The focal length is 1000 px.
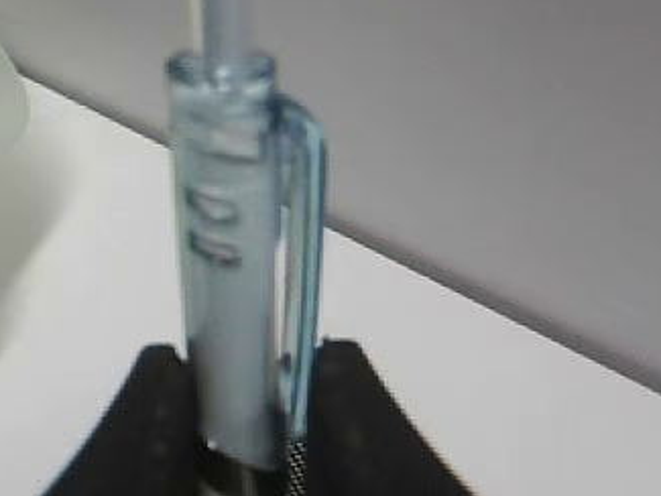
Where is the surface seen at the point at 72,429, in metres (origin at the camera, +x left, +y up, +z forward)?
(0.077, -0.055, 0.297)

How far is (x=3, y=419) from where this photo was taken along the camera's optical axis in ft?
0.961

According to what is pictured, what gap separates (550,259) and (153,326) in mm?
135

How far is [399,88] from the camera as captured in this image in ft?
1.029

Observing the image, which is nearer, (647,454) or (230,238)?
(230,238)

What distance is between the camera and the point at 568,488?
33.3cm

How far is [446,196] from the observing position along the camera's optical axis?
0.341m

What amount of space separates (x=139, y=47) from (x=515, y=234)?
14.4cm

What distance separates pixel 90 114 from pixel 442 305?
147 mm

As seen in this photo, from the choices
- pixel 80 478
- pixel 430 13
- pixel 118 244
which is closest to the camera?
pixel 80 478

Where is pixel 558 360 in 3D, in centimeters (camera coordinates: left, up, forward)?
(-8.0, -4.0, 36.0)

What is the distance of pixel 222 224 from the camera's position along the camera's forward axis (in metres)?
0.101

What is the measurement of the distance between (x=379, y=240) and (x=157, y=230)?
8.1 centimetres

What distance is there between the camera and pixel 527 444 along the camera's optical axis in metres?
0.338

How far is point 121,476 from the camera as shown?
0.087 meters

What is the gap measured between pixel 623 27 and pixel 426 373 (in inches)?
5.20

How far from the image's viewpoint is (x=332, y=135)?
339mm

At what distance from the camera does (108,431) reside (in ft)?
0.310

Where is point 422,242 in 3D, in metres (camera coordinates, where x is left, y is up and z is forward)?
(-0.033, 0.002, 0.360)

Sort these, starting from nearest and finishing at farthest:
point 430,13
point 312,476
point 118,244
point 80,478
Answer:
1. point 80,478
2. point 312,476
3. point 430,13
4. point 118,244

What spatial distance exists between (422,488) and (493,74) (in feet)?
0.741

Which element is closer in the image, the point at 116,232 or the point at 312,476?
the point at 312,476
